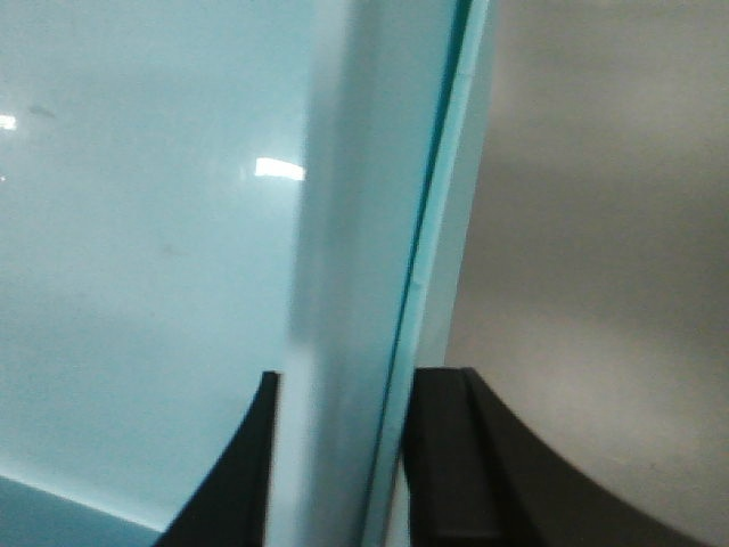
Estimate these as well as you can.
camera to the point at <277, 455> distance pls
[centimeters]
It's roughly 9.1 centimeters from the lens.
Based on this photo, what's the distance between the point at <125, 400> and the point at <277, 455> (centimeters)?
Somewhere around 13.7 centimeters.
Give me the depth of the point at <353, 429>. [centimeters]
It's 9.1 centimeters away.
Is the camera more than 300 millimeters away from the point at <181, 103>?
no
